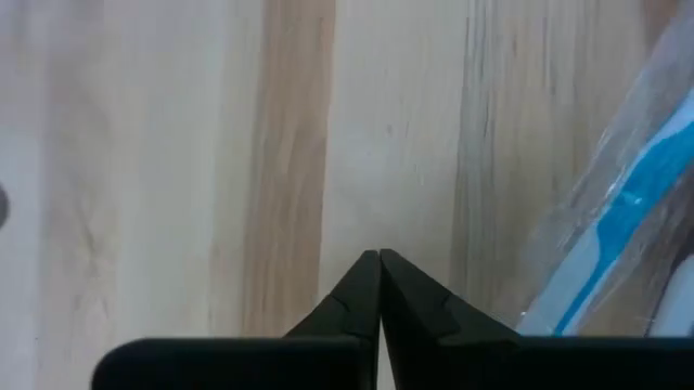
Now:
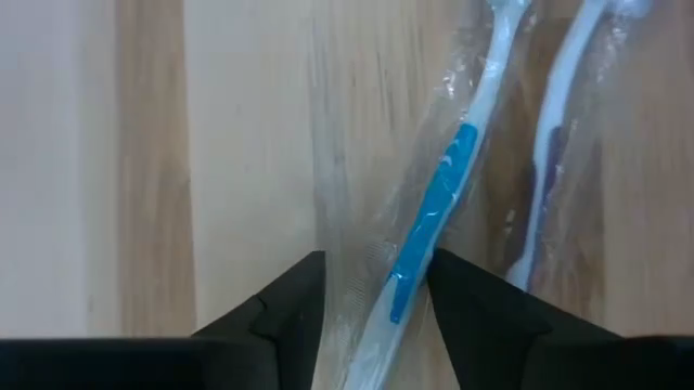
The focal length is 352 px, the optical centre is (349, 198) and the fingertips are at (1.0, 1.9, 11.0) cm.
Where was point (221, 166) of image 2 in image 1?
[360, 127]
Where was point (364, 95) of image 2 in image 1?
[524, 62]
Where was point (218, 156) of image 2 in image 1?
[358, 117]
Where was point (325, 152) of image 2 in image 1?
[474, 121]
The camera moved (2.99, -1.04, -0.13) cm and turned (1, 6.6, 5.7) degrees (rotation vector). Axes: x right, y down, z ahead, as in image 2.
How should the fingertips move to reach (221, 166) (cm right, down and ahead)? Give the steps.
In image 1: (360, 127)
Lens distortion: small
Without the rotation = (360, 127) rotated by (-1, -6.6, -5.7) degrees = (313, 134)
Parallax in x = 313 − 221 = 92 px
Pixels from centre = 313 − 349 = -36 px
Depth = (focal length × move right − pixels from centre × move ahead) ÷ parallax = (352 × 2.99 − (-36) × (-0.13)) ÷ 92 = (1052.48 − 4.68) ÷ 92 = 1047.8 ÷ 92 = 11.4 cm
Right of the camera = (x − centre x) × depth ÷ focal length = (221 − 349) × 11.4 ÷ 352 = -4.1 cm
Down from the camera = (y − centre y) × depth ÷ focal length = (166 − 198) × 11.4 ÷ 352 = -1.0 cm
Offset = (right, down, depth) − fingertips = (-4.1, -1.0, 11.4) − (1.0, 1.9, 11.0) = (-5.1, -2.9, 0.4) cm
Would closing now pinch that exact spot? no
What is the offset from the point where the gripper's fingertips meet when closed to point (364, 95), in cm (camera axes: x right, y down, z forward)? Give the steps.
In image 1: (524, 62)
Lens distortion: small
Without the rotation = (524, 62) rotated by (-1, -6.6, -5.7) degrees = (462, 61)
Parallax in x = 462 − 364 = 98 px
Pixels from centre = 462 − 349 = 113 px
Depth = (focal length × move right − pixels from centre × move ahead) ÷ parallax = (352 × 2.99 − 113 × (-0.13)) ÷ 98 = (1052.48 − (-14.69)) ÷ 98 = 1067.17 ÷ 98 = 10.9 cm
Right of the camera = (x − centre x) × depth ÷ focal length = (364 − 349) × 10.9 ÷ 352 = 0.5 cm
Down from the camera = (y − centre y) × depth ÷ focal length = (95 − 198) × 10.9 ÷ 352 = -3.2 cm
Offset = (right, down, depth) − fingertips = (0.5, -3.2, 10.9) − (1.0, 1.9, 11.0) = (-0.5, -5.1, -0.1) cm
Would closing now pinch that exact spot? no
